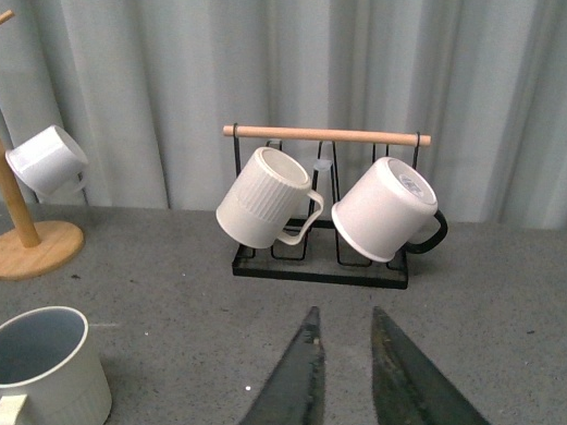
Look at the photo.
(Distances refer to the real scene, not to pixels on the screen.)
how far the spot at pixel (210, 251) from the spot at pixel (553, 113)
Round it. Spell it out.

Fifty-three centimetres

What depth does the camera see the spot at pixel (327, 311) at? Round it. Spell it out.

Fifty centimetres

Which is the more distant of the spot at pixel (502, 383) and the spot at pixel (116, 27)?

The spot at pixel (116, 27)

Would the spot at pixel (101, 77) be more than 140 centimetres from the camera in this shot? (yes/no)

No

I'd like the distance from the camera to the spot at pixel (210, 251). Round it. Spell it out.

Sixty-two centimetres

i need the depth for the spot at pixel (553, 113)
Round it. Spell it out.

Sixty-one centimetres

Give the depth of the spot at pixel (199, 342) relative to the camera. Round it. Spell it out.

Forty-seven centimetres

